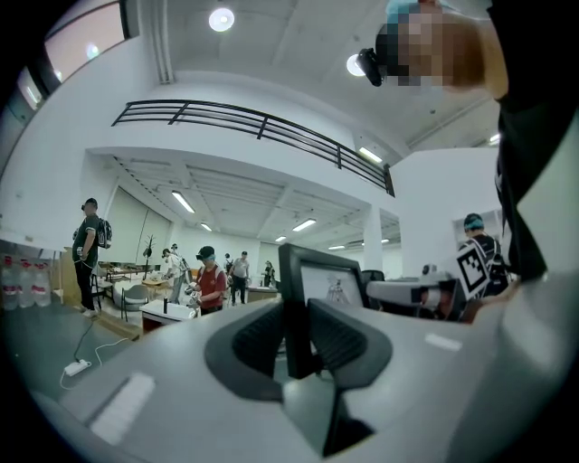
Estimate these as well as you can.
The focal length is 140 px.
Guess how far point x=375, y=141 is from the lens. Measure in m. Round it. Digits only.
3.42

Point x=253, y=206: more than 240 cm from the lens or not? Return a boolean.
True

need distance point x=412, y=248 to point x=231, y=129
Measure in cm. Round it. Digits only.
397

